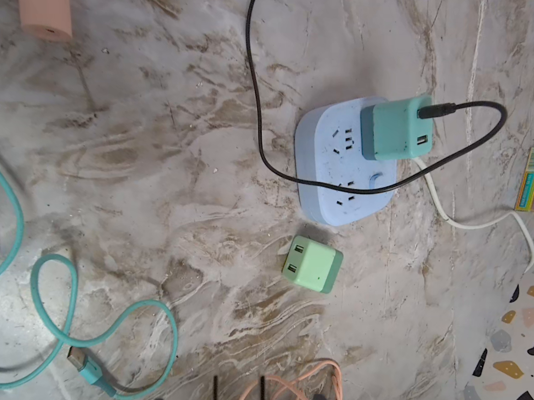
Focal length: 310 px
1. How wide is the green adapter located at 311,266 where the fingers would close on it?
4.9 cm
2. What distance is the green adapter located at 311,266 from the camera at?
27.7 cm
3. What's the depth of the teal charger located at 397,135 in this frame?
23.2 cm
